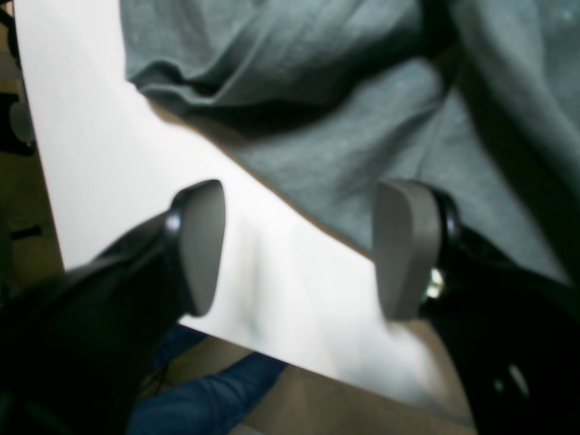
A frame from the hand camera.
closest to lens, the spot at 520,26 or the spot at 396,57: The spot at 520,26
depth to the spot at 412,75: 0.104 metres
the spot at 298,127 vs the spot at 432,41 farther: The spot at 298,127
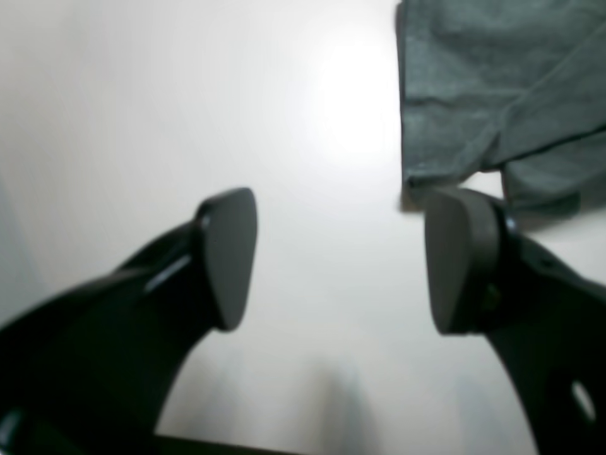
closest to lens, the spot at 115,68 or the spot at 300,308: The spot at 300,308
depth to the spot at 77,333: 0.057 metres
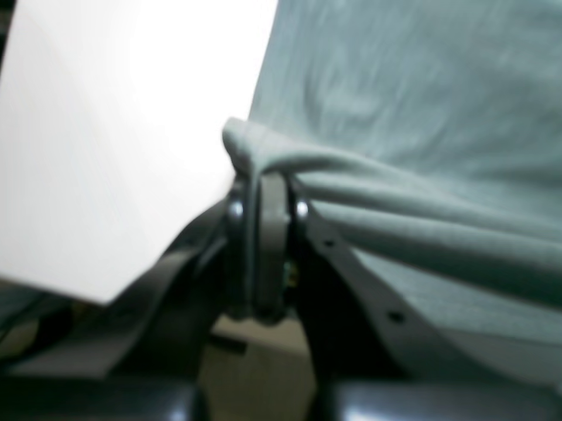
closest to lens, the spot at 65,171 or the spot at 287,241: The spot at 287,241
depth to the spot at 397,103: 0.191 metres
